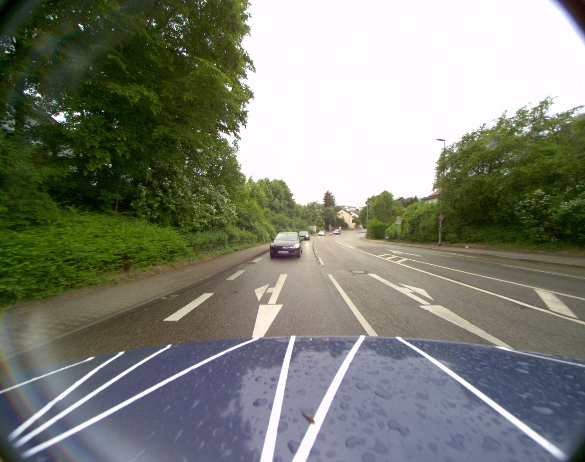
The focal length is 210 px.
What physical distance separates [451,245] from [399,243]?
21.1 feet

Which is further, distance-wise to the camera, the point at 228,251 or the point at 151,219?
the point at 228,251

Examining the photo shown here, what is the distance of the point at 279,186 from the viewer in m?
49.1

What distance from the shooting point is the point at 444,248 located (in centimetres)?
1774

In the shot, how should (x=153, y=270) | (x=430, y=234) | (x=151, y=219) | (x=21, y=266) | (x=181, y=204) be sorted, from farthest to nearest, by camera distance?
(x=430, y=234), (x=181, y=204), (x=151, y=219), (x=153, y=270), (x=21, y=266)

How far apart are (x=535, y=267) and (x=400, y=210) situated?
34.0 meters

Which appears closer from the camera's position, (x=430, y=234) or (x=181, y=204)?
(x=181, y=204)

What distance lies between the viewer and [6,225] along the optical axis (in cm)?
456

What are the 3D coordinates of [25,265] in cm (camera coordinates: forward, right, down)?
(389, -507, 60)

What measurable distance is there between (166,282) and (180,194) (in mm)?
4928

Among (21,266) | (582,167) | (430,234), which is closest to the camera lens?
(21,266)

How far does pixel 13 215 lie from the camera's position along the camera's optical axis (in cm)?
465

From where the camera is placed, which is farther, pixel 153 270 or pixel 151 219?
pixel 151 219

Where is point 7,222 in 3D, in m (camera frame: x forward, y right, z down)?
(4.65, -6.48, -0.24)

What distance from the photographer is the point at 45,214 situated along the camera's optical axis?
5.06m

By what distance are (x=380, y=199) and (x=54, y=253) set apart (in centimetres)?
4873

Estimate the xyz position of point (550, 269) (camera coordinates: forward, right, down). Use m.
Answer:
(8.66, 10.81, 1.50)

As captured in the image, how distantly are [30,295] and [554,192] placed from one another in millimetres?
21222

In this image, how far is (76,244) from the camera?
491 cm

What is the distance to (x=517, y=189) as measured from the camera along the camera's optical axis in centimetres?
1323

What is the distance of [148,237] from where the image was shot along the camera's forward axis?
7.32 meters

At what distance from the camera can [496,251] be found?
47.0 feet

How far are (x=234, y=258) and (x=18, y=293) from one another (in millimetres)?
7476
